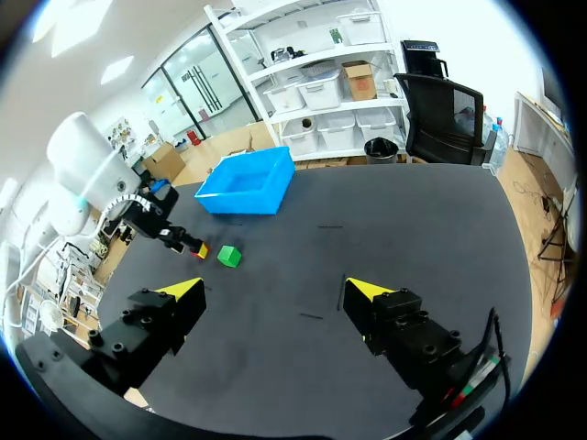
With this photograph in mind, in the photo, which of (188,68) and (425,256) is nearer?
(425,256)

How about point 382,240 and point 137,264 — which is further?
point 137,264

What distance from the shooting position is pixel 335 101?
1.122 m

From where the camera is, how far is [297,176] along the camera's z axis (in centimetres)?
48.0

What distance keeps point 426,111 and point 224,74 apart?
3.458 metres

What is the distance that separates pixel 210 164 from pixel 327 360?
2.856 meters

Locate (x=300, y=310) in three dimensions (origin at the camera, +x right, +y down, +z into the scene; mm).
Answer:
(26, 141, 259)

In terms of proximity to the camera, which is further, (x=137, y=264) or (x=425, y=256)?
(x=137, y=264)

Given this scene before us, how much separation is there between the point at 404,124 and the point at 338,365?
156.0 cm

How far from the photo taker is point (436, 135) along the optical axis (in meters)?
0.679

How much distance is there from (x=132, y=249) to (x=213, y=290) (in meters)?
0.525

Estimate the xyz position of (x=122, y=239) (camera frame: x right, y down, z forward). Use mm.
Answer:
(-2638, 425, 2373)

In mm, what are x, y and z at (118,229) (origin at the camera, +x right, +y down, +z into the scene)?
(-2984, 285, 2594)

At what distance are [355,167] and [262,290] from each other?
33.3cm

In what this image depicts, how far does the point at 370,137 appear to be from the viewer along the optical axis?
50.74 inches

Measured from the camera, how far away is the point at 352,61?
3.568 feet

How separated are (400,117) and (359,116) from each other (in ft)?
1.216

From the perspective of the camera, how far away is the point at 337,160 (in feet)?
5.149

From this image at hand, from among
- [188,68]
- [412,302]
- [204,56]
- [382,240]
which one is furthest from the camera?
[188,68]

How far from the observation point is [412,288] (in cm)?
21.0

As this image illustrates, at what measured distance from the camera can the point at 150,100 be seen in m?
3.205

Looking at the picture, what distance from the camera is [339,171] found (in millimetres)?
434

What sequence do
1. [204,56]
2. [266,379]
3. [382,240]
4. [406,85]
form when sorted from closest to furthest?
[266,379] < [382,240] < [406,85] < [204,56]
